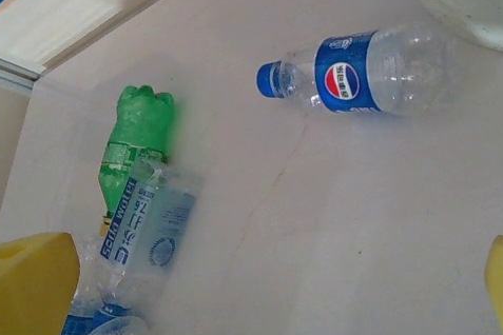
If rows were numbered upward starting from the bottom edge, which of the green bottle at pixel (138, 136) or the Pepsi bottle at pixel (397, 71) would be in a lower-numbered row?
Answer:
the green bottle
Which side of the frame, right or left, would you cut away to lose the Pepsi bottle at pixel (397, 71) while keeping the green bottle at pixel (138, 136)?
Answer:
right
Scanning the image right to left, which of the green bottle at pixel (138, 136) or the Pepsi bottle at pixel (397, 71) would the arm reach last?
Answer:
the green bottle
